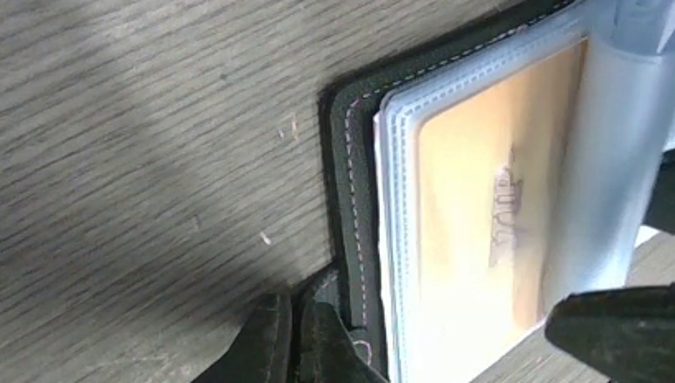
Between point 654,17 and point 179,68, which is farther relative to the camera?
point 654,17

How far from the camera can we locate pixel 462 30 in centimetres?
14.5

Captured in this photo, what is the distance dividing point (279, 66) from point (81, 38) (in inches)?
1.37

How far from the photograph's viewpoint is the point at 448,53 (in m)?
0.141

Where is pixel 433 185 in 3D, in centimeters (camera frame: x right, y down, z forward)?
(2.0, -0.1, 14.9)

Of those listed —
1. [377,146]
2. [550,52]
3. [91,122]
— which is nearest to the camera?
[91,122]

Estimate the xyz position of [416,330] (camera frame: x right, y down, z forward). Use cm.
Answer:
(1.9, 3.3, 17.0)

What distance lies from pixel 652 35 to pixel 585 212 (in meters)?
0.044

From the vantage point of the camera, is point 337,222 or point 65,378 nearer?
point 65,378

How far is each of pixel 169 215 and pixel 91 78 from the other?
29 millimetres

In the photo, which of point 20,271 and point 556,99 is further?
point 556,99

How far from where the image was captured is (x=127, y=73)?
0.345 ft

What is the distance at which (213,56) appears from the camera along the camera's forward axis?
0.371 ft

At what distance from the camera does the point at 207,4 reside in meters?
0.108

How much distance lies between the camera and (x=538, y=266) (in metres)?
0.193

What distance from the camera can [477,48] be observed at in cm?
14.4

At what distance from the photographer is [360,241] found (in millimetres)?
147

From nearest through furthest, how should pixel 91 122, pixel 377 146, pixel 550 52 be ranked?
1. pixel 91 122
2. pixel 377 146
3. pixel 550 52

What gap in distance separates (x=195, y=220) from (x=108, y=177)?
20 millimetres

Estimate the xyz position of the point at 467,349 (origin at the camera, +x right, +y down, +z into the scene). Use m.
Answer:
(0.035, 0.042, 0.191)

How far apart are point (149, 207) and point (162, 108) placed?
1.8cm

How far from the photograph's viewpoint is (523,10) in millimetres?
151

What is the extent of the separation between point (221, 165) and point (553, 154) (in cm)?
8.7
